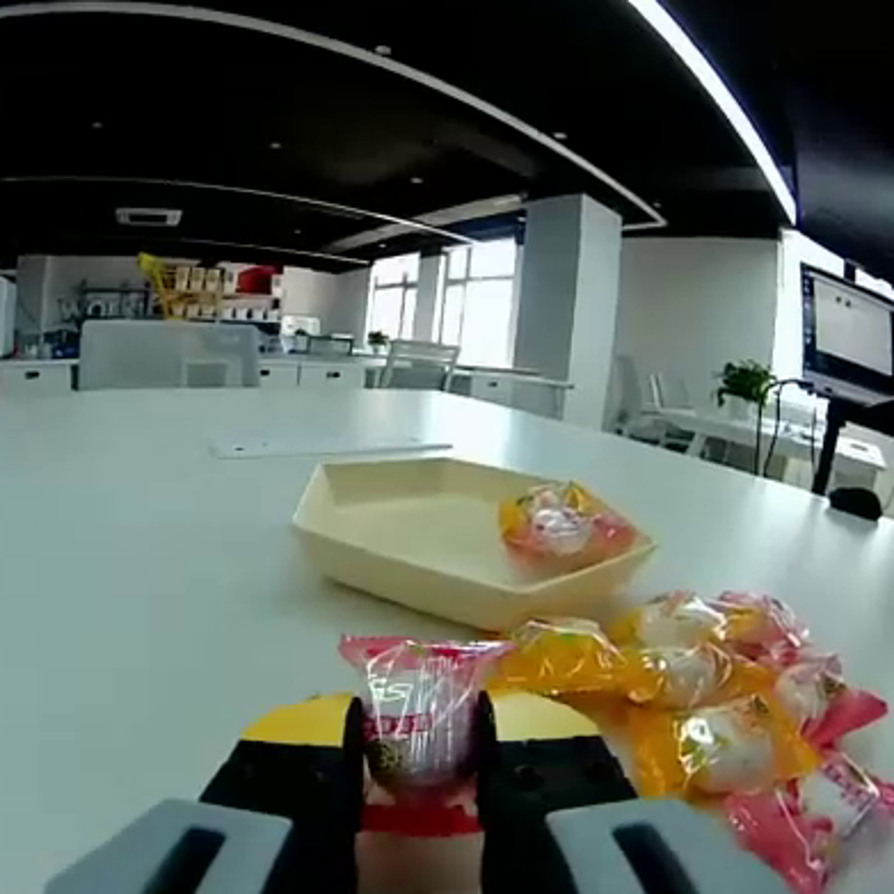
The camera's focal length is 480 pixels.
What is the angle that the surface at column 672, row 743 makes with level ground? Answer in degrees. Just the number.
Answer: 11
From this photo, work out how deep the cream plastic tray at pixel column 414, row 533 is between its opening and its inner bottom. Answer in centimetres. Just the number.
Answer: 2.9
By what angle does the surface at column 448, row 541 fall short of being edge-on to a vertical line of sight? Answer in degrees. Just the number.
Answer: 88
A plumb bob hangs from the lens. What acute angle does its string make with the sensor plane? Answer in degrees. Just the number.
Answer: 11
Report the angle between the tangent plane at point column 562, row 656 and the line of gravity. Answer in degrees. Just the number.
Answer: 71
